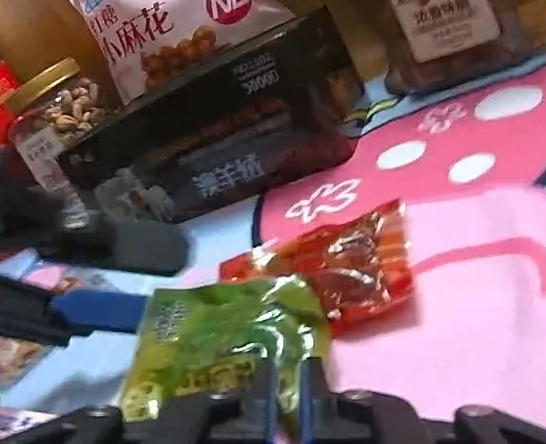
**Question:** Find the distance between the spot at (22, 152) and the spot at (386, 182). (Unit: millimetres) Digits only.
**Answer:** 417

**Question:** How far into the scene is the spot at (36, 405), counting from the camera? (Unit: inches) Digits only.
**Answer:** 10.4

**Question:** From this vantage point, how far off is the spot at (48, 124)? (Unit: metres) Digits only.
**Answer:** 0.505

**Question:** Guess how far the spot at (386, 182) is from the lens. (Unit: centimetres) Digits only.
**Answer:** 27.2

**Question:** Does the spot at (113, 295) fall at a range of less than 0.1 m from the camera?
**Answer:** No.

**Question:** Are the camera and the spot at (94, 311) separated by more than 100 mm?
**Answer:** Yes.

